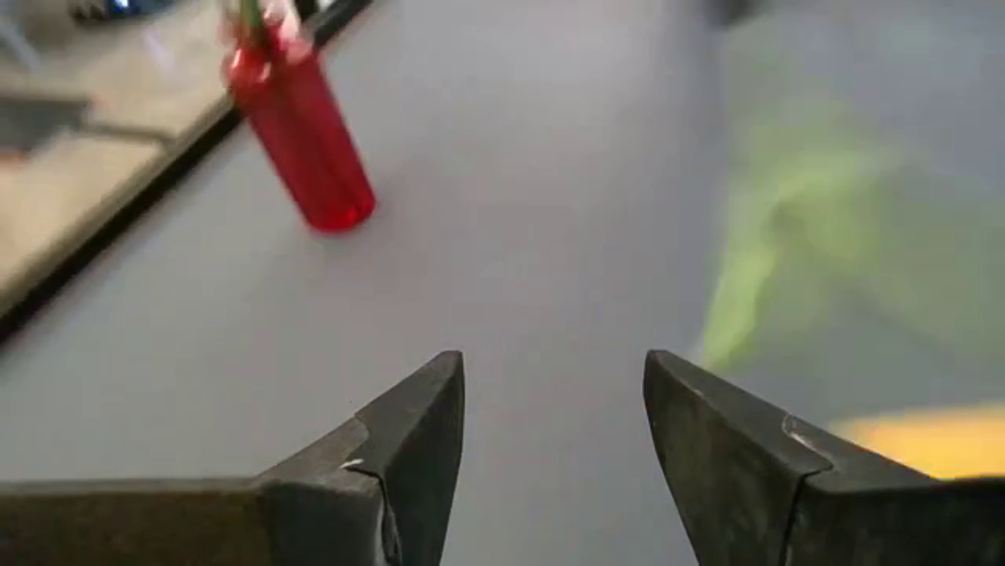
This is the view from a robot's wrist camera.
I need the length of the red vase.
4.8 inches

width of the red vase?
1.9 inches

